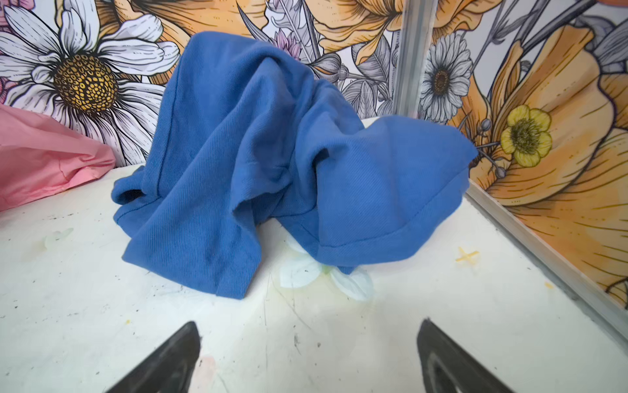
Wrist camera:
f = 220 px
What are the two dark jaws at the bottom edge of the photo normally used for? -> They are normally used for gripping and picking up objects.
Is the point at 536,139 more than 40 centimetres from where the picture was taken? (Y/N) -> N.
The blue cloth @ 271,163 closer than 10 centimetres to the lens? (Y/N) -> N.
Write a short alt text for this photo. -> A rumpled blue cloth lies on a pale surface in front of bold floral panels, with two dark gripper tips in the foreground.
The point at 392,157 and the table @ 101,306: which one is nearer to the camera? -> point at 392,157
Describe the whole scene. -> A crumpled blue cloth sits on a whitish surface with faint flower and star markings, and part of a pink fabric shows at the left edge. Behind them are panels covered in large orange and black-and-white flower illustrations. Two dark gripper tips poke in from the bottom of the view.
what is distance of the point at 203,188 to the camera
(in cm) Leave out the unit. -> 18.7
